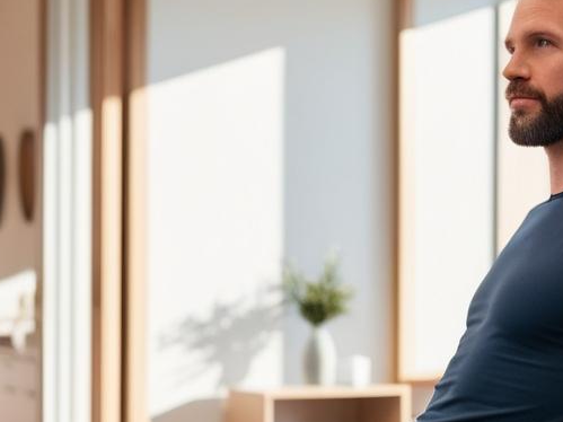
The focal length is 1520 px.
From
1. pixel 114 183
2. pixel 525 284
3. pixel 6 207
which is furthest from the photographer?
pixel 6 207

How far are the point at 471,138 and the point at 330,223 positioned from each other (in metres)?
0.62

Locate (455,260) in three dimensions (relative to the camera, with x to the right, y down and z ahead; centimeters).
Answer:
(62, 18, 542)

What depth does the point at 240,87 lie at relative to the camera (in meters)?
5.23

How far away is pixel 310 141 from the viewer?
5311 millimetres

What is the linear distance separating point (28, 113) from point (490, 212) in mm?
2439

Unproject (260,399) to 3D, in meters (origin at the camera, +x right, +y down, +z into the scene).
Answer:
(-0.07, 0.60, 4.84)

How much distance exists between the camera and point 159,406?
5.07m

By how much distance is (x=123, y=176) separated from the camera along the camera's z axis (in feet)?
16.7

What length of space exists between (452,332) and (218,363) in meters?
0.87

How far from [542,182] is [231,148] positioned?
1.12m

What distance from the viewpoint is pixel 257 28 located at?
525 centimetres

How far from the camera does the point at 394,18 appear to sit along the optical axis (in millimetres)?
5434

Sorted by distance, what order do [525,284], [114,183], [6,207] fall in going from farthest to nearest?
[6,207]
[114,183]
[525,284]

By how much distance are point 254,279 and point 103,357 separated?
57cm

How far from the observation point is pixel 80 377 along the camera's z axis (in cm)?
506

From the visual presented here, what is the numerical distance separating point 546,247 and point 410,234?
144 inches

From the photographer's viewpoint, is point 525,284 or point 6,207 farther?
point 6,207

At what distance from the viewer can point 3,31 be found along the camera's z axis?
288 inches

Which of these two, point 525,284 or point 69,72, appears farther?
point 69,72

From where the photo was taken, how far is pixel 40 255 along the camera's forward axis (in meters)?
5.20

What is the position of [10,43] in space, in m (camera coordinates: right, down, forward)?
(-1.23, -0.77, 7.22)

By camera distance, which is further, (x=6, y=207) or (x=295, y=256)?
(x=6, y=207)
